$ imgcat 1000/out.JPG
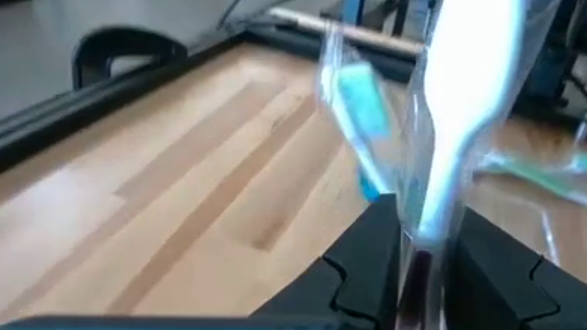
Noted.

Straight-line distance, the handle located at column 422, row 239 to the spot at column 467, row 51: 35 millimeters.
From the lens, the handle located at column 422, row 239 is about 86 millimeters away.
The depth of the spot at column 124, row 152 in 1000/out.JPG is 405 millimeters.
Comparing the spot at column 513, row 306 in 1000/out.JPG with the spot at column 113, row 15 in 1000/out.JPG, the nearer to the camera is the spot at column 513, row 306 in 1000/out.JPG.
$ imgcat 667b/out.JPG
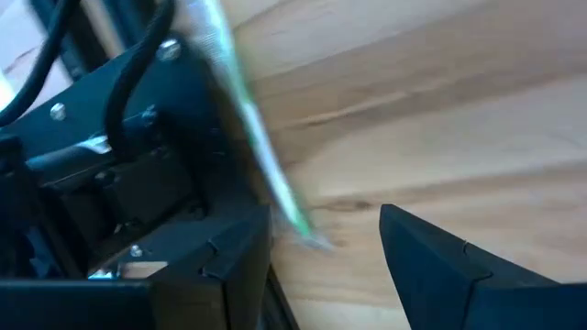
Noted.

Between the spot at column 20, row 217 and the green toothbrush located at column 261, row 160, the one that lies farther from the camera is the green toothbrush located at column 261, row 160.
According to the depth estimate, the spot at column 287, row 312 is 214 millimeters from the camera.
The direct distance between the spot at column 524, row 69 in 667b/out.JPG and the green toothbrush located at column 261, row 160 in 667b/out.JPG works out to 127 millimeters.
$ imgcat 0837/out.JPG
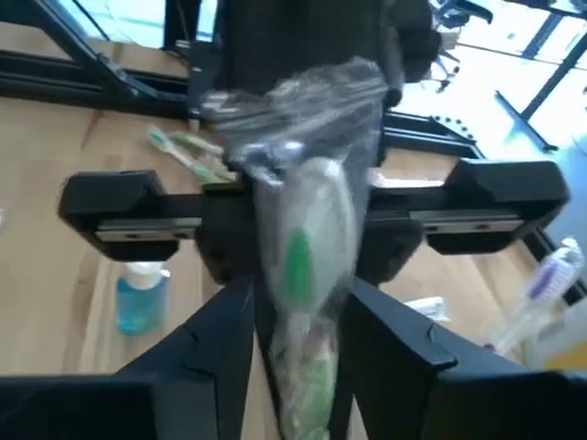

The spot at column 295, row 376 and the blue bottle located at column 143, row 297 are 175 millimeters apart.
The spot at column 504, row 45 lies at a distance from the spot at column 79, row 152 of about 3891 millimeters.
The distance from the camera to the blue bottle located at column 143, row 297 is 251 millimeters.
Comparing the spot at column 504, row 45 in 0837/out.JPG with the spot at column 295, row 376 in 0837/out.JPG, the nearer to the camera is the spot at column 295, row 376 in 0837/out.JPG.
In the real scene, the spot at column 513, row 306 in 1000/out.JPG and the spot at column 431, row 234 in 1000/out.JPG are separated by 27 millimeters, point to point.
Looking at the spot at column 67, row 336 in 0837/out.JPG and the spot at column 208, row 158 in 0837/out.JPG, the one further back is the spot at column 208, row 158 in 0837/out.JPG.
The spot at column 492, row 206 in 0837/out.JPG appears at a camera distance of 143 millimeters.
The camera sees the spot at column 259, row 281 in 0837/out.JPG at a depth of 116 millimeters.
